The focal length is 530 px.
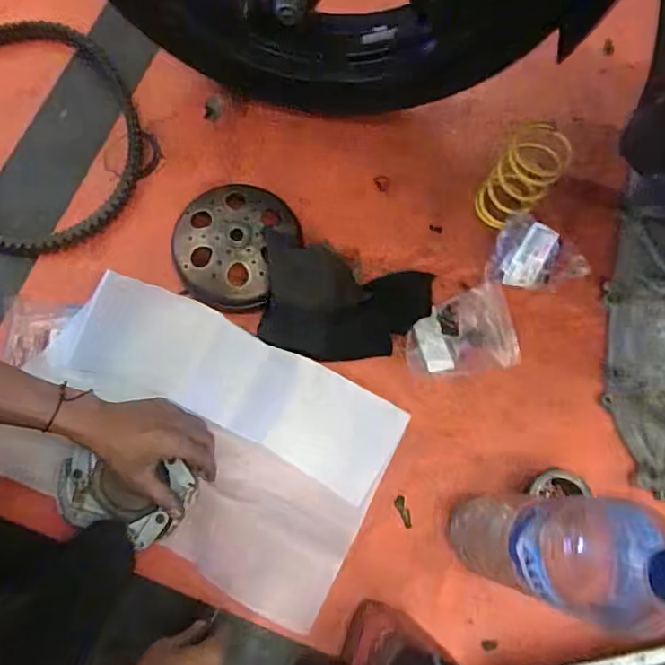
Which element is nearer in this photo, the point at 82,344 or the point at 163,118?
the point at 82,344

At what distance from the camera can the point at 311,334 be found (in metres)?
0.624

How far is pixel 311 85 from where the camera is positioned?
2.258ft

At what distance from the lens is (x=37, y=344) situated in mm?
584

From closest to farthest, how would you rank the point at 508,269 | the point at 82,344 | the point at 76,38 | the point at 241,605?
the point at 241,605 < the point at 82,344 < the point at 508,269 < the point at 76,38

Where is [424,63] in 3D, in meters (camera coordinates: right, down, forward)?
(0.107, -0.316, 0.636)

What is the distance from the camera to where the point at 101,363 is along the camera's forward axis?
1.944ft

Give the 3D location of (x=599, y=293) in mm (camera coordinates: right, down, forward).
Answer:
(331, -49, 684)

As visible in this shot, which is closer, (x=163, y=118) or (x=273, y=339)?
(x=273, y=339)

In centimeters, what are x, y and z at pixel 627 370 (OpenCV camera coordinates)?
(32.9, 4.2, 61.8)

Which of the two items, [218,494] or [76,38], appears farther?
[76,38]

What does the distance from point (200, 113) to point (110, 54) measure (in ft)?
0.473

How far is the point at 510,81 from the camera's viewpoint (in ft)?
2.565

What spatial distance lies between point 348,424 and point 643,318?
0.364 m

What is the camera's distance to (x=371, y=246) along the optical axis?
2.252 feet

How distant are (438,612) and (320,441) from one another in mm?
216

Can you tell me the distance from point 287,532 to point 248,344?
0.208m

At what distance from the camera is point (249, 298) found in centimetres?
61.2

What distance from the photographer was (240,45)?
0.657 meters

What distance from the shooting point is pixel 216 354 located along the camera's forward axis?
607 mm

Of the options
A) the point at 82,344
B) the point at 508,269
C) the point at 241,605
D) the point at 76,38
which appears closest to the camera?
the point at 241,605

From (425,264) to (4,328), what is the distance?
0.506 metres

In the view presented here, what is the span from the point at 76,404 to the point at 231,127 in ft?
1.453
